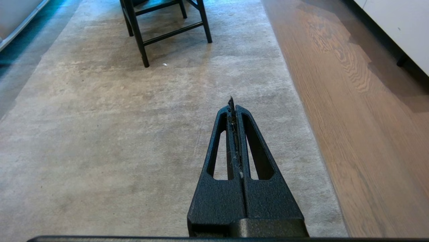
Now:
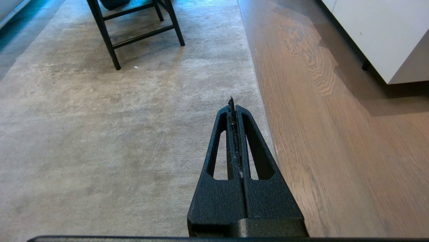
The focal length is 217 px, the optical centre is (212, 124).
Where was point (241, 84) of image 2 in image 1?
[275, 81]
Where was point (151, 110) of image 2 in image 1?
[186, 107]
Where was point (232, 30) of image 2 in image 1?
[258, 27]
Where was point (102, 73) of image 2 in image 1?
[130, 71]
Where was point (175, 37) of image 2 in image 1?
[201, 34]
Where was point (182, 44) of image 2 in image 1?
[209, 41]
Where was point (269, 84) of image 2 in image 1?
[303, 81]
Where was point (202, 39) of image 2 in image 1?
[229, 36]
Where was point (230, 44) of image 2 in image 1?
[258, 41]
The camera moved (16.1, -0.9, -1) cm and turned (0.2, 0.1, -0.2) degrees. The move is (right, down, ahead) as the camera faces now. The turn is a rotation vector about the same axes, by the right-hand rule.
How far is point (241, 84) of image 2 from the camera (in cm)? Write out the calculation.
Match in image 1: (275, 81)
Lens distortion: small
With the camera's turn undone = (275, 81) rotated by (-0.2, -0.1, 0.2) degrees = (275, 82)
Shift in x = 275 - 241 = 34 px
Pixels from centre = 275 - 212 = 63 px
Depth = (focal length · move right - pixels from centre · move ahead) / shift = (217 · 16.1 - 63 · (-1)) / 34 = (3493.7 - (-63)) / 34 = 3556.7 / 34 = 104.6 cm
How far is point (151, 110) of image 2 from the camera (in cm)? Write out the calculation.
Match in image 1: (186, 107)
Lens distortion: small
With the camera's turn undone = (186, 107) rotated by (-0.2, -0.1, 0.2) degrees = (186, 108)
Shift in x = 186 - 151 = 35 px
Pixels from centre = 186 - 212 = -26 px
Depth = (focal length · move right - pixels from centre · move ahead) / shift = (217 · 16.1 - (-26) · (-1)) / 35 = (3493.7 - 26) / 35 = 3467.7 / 35 = 99.1 cm
